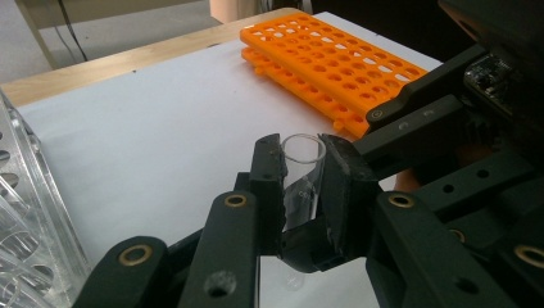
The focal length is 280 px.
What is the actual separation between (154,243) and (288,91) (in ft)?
1.043

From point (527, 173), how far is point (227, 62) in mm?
378

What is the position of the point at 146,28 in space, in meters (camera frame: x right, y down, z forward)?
(-0.893, -0.896, 1.977)

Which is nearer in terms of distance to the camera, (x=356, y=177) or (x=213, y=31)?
(x=356, y=177)

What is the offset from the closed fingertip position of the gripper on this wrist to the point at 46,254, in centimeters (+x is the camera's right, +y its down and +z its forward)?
(-11.7, 4.6, 2.0)

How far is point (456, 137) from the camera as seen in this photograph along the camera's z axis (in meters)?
0.109

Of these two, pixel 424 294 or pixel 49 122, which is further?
pixel 49 122

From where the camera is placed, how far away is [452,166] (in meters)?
0.117

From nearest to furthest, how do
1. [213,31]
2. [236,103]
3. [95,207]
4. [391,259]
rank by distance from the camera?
[391,259]
[95,207]
[236,103]
[213,31]

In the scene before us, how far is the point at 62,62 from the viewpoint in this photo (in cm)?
140.2

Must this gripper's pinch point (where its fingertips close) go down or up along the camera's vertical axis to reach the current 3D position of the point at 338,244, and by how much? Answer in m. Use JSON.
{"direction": "down", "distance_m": 0.025}

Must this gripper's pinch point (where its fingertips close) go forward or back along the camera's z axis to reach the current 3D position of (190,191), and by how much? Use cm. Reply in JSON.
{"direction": "forward", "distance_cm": 13.6}

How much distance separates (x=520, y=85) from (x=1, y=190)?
0.241 m

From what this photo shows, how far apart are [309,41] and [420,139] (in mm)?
282

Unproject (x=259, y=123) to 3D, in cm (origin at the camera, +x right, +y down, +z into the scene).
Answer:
(-1.4, -3.4, 31.6)

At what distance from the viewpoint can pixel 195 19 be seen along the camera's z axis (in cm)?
213.2

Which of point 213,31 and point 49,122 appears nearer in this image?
point 49,122

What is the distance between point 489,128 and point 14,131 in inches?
10.50

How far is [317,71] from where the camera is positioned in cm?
32.0

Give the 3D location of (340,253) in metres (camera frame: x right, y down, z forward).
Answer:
(0.021, 0.030, 0.084)

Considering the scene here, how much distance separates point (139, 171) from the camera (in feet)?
0.849

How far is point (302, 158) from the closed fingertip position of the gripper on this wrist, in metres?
0.006

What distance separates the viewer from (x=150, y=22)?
204.7 centimetres

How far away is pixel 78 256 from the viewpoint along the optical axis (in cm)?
18.2

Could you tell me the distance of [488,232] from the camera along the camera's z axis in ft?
0.230

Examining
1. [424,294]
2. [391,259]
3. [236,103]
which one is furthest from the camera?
[236,103]
